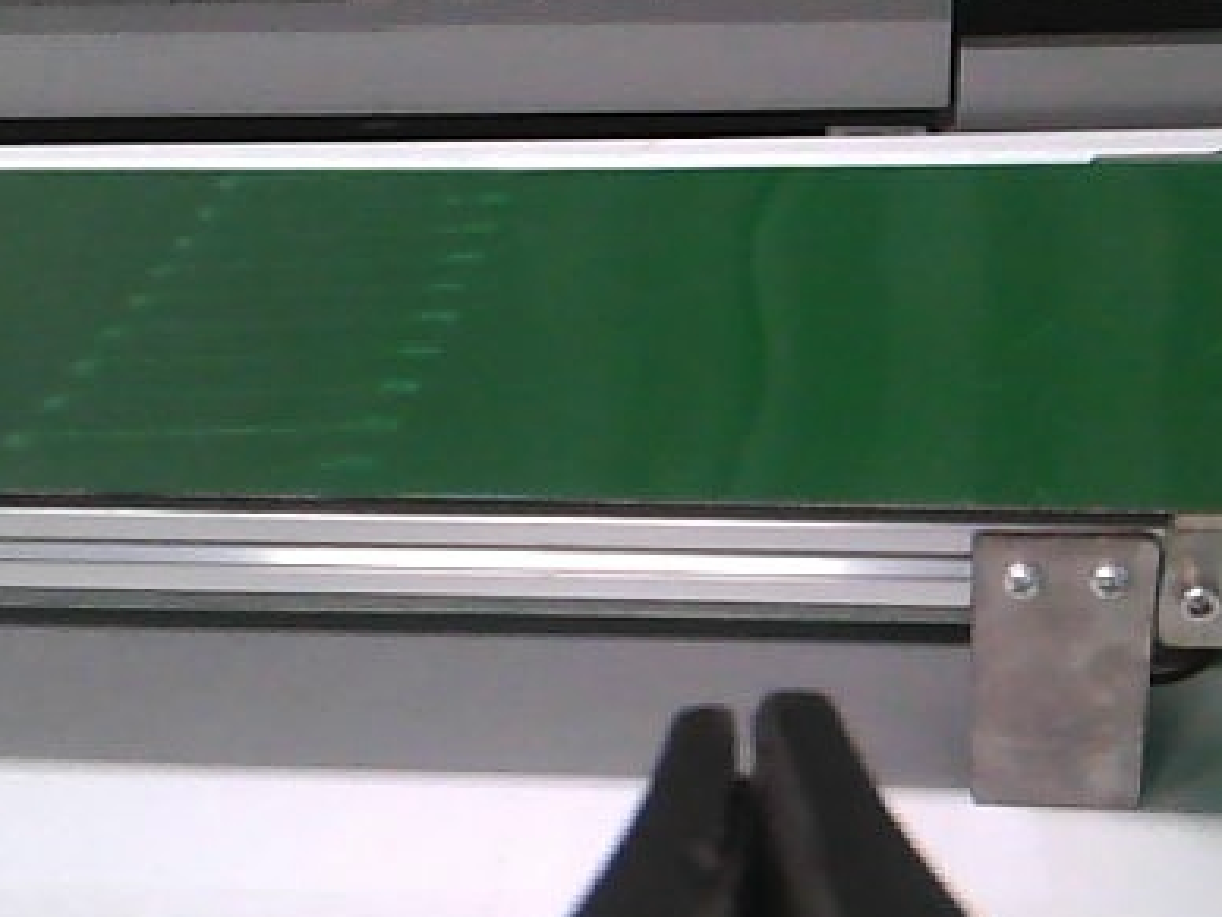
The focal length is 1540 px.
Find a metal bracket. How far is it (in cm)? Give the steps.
Position in the image: (1059, 600)
Edges: (976, 669), (1149, 671)
Size in pixels = √((1149 - 976)² + (671 - 669)²) = 173 px
Actual size ≈ 3.2 cm
Distance from the camera = focal length × actual size / size in pixels = 1540 × 3.2 / 173 = 28.5 cm
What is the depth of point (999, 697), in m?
0.302
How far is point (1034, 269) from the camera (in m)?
0.360
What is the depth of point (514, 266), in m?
0.377
